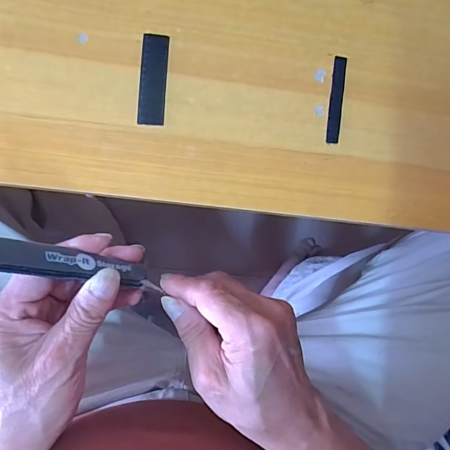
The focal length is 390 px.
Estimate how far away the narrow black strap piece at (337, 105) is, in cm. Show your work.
Opposite edges: (340, 56), (331, 144)
True span ≈ 7.1 cm
Apparent span = √((340 − 331)² + (144 − 56)²) = 88 px
Distance = focal length × true span ÷ apparent span = 390 × 7.1 ÷ 88 = 31.5 cm
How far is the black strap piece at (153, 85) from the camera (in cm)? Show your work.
Opposite edges: (156, 34), (150, 125)
True span ≈ 6.9 cm
Apparent span = √((156 − 150)² + (125 − 34)²) = 91 px
Distance = focal length × true span ÷ apparent span = 390 × 6.9 ÷ 91 = 29.6 cm
